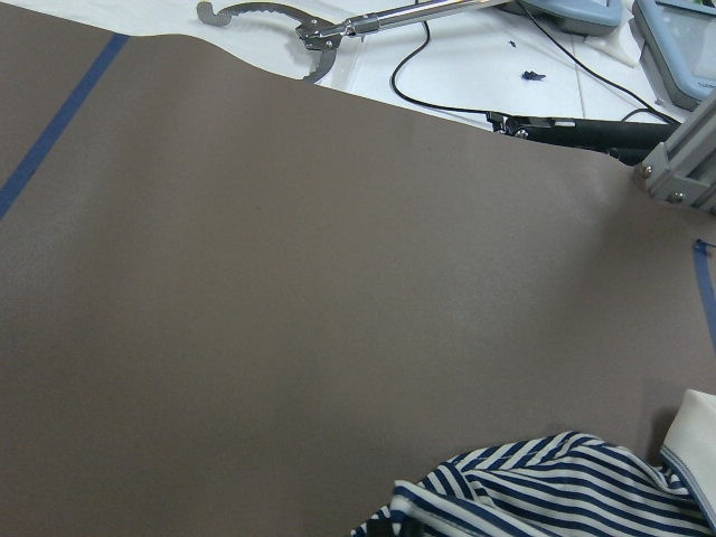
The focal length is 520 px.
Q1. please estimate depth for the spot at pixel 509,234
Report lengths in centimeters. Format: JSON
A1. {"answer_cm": 31.7}

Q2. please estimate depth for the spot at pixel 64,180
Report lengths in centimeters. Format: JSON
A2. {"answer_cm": 27.4}

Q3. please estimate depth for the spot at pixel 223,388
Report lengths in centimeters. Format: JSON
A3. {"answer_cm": 23.2}

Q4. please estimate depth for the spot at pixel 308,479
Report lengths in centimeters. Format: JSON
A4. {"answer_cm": 21.9}

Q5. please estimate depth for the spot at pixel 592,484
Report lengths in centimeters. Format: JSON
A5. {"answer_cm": 23.7}

